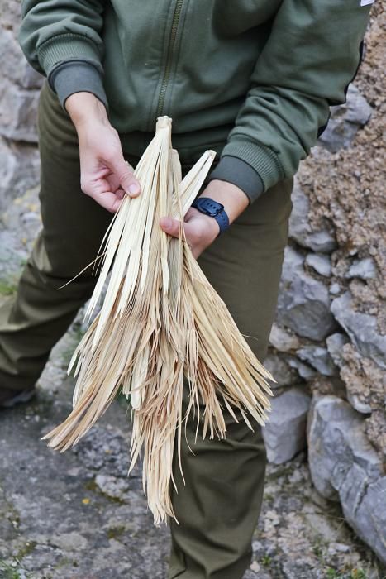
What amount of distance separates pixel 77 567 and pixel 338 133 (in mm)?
1287

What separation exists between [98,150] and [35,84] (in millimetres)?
1663

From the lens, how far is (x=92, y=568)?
6.63 ft

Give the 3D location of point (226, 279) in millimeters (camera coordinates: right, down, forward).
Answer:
(72, -20, 1732)

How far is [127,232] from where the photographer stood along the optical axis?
154 cm

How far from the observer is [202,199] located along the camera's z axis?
1624mm

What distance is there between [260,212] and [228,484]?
60 cm

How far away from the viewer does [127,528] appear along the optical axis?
2.16 meters

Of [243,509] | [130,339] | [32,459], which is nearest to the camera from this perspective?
[130,339]

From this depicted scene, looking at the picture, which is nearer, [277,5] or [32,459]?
[277,5]

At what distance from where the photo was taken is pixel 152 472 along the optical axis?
1.63 meters

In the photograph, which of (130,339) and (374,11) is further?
(374,11)

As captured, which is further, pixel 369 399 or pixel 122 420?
pixel 122 420

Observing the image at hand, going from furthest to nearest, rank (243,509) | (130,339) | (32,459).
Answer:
1. (32,459)
2. (243,509)
3. (130,339)

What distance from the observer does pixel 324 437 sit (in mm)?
2197

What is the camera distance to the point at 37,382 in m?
2.62

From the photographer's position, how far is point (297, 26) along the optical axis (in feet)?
5.25

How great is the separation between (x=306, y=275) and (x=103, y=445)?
2.55ft

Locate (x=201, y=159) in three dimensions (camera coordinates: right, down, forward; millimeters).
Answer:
(16, -260, 1629)

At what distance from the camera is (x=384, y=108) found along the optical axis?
2.05 meters

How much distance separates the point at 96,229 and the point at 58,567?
0.83 m

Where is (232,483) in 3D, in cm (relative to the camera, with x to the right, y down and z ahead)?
(9, 43, 179)

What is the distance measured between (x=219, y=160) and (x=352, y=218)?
495 millimetres
